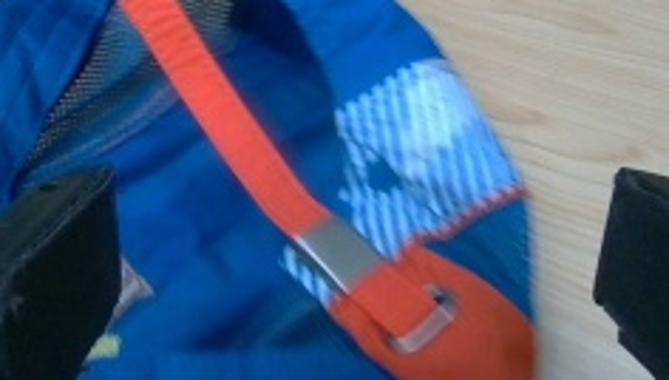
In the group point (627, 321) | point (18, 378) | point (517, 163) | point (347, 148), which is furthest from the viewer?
point (517, 163)

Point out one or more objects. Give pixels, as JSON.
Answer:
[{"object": "orange strap", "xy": [228, 123]}]

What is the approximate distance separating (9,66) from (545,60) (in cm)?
18.5

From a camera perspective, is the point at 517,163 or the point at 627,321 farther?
the point at 517,163

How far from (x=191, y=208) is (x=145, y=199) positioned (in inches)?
0.59

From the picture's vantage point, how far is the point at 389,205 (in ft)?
0.557

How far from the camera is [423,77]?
0.570ft

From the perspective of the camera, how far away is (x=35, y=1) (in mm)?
186

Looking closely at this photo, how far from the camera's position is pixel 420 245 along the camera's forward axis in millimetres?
165

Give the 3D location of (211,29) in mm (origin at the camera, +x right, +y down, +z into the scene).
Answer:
(-44, -56, 213)

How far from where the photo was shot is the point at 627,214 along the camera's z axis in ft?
0.304

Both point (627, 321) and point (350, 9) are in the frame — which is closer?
point (627, 321)

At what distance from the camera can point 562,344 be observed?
6.68 inches

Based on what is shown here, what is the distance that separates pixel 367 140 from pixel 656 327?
0.325 feet

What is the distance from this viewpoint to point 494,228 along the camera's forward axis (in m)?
0.167

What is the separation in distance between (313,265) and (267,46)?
88 mm

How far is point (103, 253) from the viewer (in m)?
0.089

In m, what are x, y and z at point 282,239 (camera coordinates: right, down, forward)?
(-0.015, 0.014, 0.172)
